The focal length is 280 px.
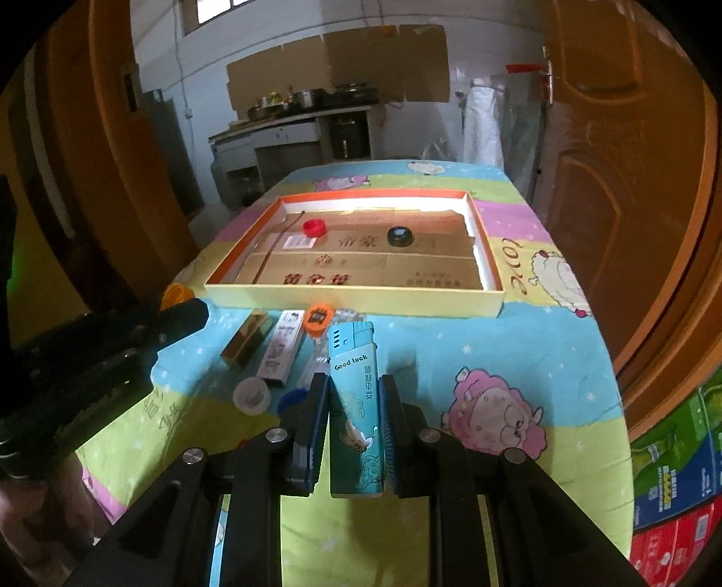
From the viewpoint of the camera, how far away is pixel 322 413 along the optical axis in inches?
3.76

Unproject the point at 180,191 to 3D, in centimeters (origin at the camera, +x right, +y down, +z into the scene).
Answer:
(-179.1, -120.5, 224.6)

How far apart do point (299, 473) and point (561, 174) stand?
3.516ft

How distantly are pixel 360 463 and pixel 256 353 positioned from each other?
0.557 feet

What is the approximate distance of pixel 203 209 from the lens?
8.298ft

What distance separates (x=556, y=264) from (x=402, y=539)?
33.0cm

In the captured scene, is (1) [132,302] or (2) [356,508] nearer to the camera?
(2) [356,508]

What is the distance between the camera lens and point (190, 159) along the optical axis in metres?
2.230

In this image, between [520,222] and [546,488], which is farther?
[520,222]

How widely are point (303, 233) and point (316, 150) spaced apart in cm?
165.5

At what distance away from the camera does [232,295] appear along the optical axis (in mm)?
272

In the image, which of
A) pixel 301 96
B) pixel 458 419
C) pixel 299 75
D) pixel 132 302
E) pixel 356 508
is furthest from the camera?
pixel 299 75

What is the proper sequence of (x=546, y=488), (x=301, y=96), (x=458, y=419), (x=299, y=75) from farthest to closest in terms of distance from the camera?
(x=299, y=75)
(x=301, y=96)
(x=458, y=419)
(x=546, y=488)

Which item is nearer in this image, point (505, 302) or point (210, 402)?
point (210, 402)

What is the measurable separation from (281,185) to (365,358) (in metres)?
0.593

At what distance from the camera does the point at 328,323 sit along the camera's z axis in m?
0.232

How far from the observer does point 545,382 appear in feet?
0.587

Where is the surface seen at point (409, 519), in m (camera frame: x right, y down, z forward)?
(0.032, 0.126, 0.130)

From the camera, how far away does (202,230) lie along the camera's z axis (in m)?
2.106

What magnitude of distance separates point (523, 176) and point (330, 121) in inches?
48.27

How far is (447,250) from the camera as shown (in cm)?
30.6

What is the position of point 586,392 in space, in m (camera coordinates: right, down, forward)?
(0.189, 0.068, 0.163)

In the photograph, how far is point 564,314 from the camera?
8.75 inches
